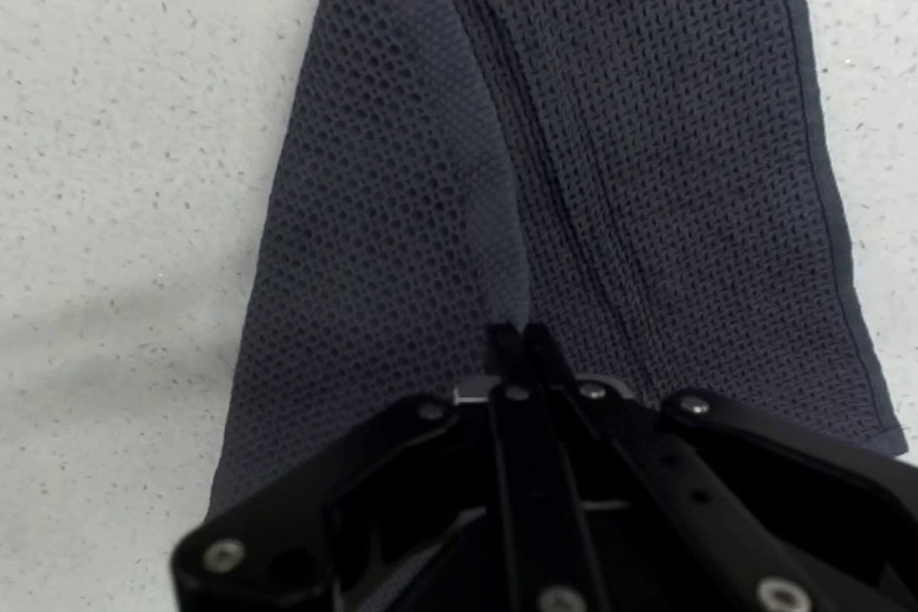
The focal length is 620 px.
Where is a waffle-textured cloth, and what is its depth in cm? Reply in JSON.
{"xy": [554, 168], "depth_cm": 24.0}
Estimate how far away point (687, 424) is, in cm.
11.4
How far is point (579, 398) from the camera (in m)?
0.123
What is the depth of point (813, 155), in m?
0.239
